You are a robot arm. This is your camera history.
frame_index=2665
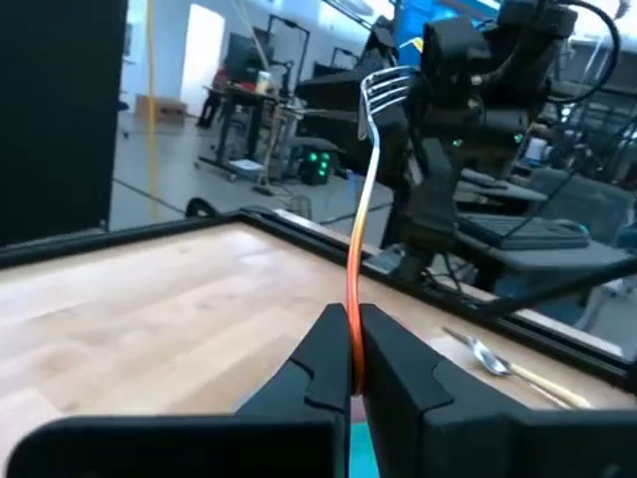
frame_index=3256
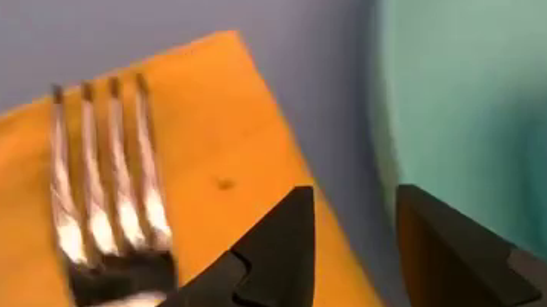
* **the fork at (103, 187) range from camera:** 12.8 centimetres
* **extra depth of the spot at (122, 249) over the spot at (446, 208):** 3.7 centimetres
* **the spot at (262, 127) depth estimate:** 15.1 centimetres
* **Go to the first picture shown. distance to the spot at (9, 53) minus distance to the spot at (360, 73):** 148.1 centimetres
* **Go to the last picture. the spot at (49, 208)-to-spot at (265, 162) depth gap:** 2.9 centimetres
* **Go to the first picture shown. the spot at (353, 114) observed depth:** 39.5 centimetres
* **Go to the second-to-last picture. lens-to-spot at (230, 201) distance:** 422.5 centimetres
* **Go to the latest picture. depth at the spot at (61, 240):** 12.1 centimetres
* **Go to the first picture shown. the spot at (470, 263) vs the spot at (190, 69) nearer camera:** The spot at (470, 263)
